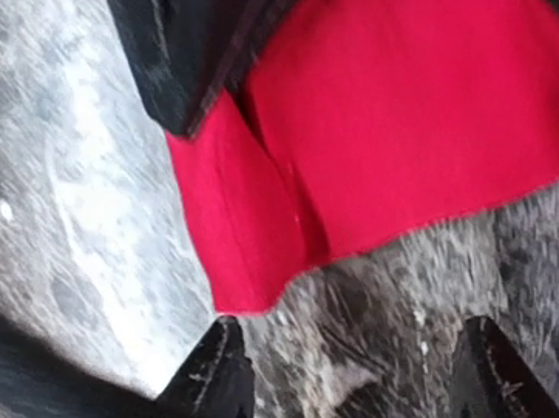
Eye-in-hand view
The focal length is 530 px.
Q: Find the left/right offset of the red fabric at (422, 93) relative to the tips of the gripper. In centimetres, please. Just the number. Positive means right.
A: +1.8
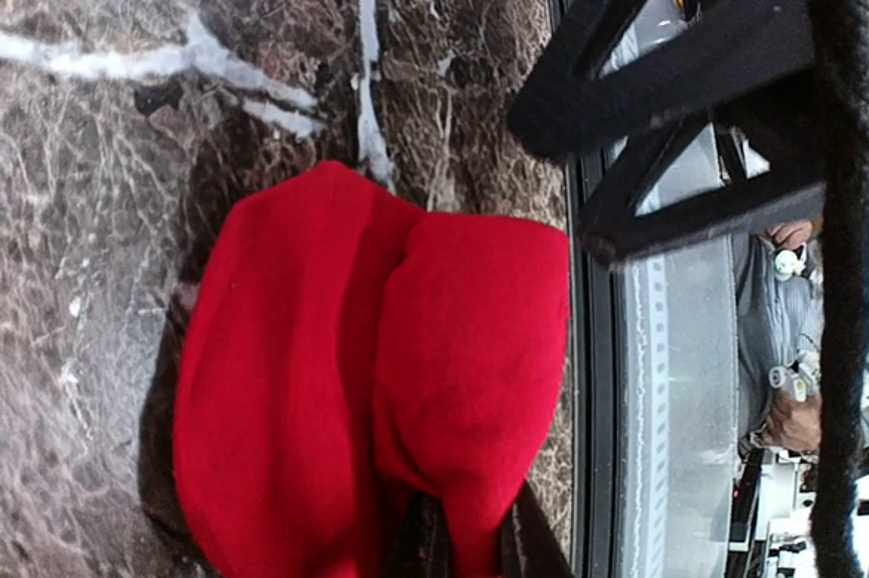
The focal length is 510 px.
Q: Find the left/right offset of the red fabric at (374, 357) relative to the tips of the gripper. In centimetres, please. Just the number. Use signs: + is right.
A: -1.7
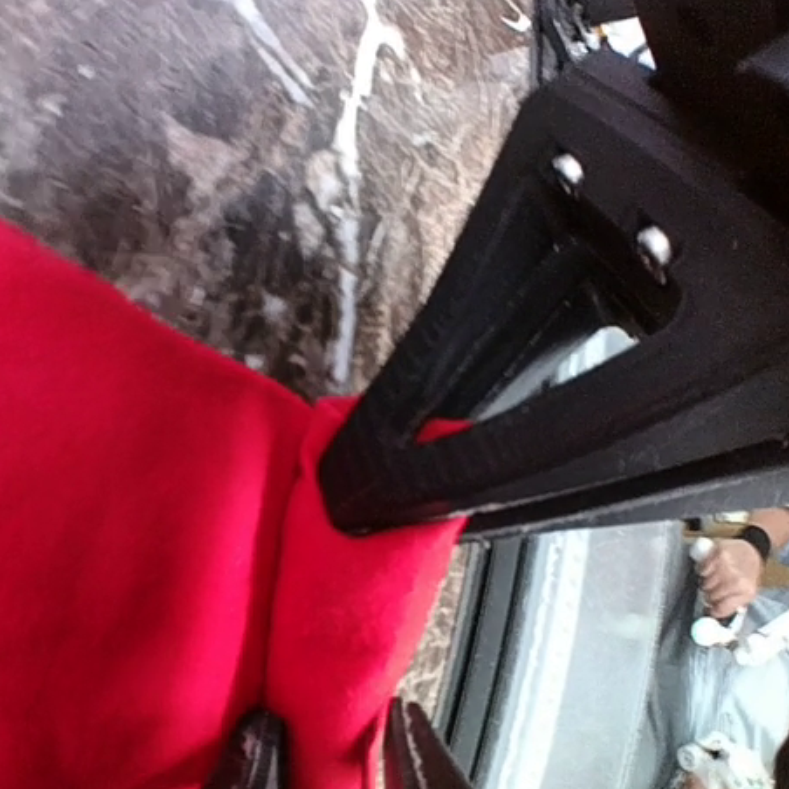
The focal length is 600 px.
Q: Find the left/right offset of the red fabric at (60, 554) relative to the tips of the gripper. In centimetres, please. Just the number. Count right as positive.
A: -3.4
